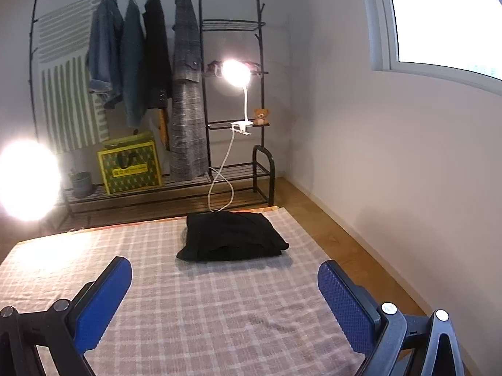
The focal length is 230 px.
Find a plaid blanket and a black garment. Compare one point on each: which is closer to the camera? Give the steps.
Plaid blanket: pixel (248, 335), depth ≈ 39.1 cm
Black garment: pixel (222, 235), depth ≈ 63.1 cm
Depths: 39.1 < 63.1
Closer: plaid blanket
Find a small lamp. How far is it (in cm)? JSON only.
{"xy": [236, 73], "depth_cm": 94.1}
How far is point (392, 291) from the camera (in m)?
0.741
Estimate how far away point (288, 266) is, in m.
0.572
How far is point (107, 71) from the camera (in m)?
0.774
